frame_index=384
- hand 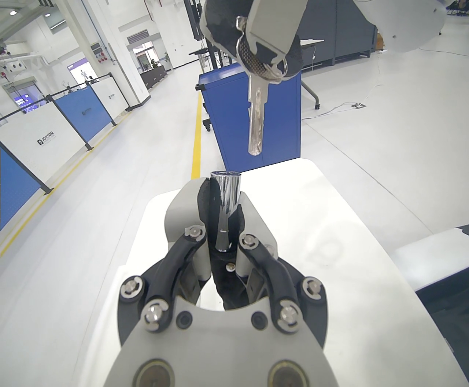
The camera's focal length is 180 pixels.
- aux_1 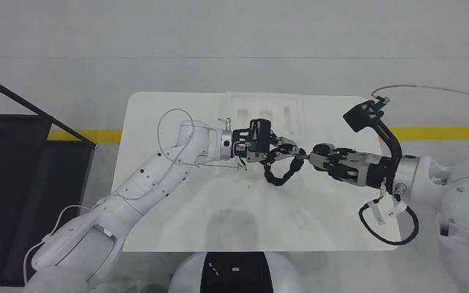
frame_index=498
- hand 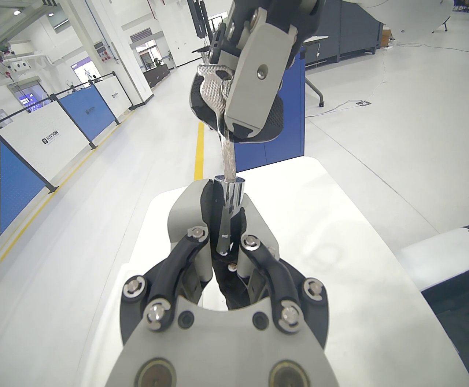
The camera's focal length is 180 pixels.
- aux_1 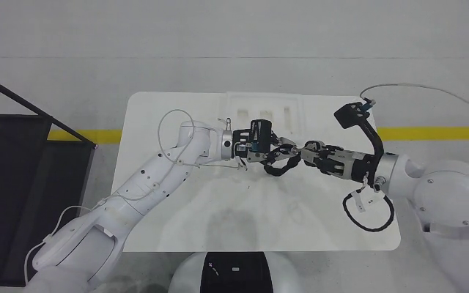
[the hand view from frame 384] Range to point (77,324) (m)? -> 0.97 meters.
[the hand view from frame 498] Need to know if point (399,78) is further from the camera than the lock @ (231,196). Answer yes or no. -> Yes.
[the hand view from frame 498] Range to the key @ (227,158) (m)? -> 0.10 meters.
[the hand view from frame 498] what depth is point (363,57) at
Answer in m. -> 3.08 meters.
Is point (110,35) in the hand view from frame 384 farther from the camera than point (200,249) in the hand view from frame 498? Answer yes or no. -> Yes.
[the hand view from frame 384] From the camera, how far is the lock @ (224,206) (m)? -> 0.10 meters.
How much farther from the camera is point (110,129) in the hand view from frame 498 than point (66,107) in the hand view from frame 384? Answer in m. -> 1.16 meters.
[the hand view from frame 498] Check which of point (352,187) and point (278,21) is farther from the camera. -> Point (352,187).
